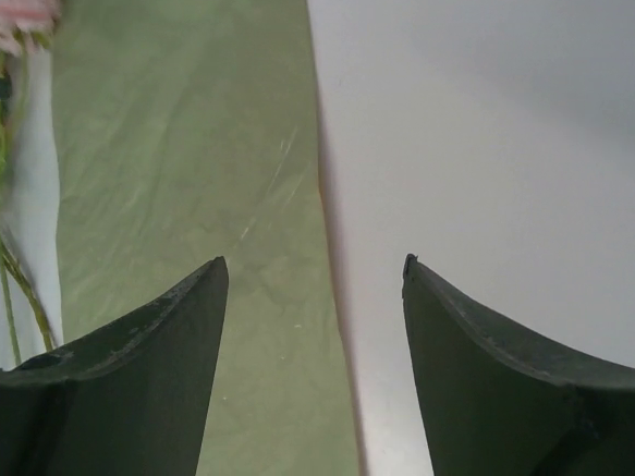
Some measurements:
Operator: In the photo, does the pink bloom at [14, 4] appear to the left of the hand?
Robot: Yes
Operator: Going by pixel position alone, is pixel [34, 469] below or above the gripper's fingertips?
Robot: Below
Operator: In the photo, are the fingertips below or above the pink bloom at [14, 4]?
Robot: Below
